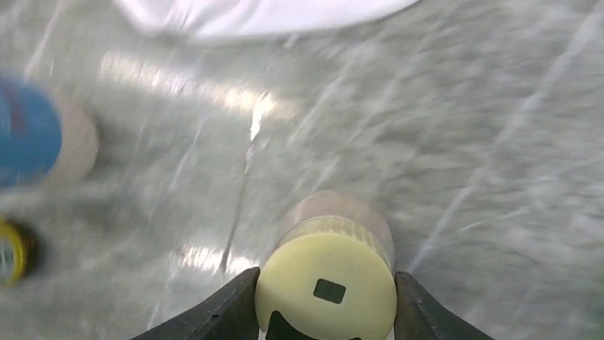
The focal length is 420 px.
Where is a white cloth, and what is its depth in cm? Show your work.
Location: (197, 9)
Edges: (120, 9), (399, 9)
Apparent span = 399 - 120 = 279 px
Physical span ≈ 16.3 cm
Distance from the camera = focal length * physical span / apparent span = 420 * 16.3 / 279 = 24.5 cm
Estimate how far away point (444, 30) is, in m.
0.249
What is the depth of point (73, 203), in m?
0.254
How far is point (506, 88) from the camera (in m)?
0.255
